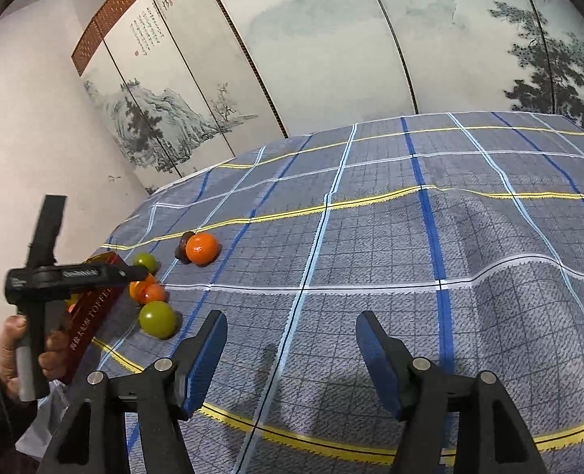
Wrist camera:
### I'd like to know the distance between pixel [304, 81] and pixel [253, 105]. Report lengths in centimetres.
roughly 26.4 cm

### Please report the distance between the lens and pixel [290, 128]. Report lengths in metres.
roughly 0.879 m

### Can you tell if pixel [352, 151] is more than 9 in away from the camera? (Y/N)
Y

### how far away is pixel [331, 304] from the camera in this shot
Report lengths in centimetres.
roughly 17.0 cm

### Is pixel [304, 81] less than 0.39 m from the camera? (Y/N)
N

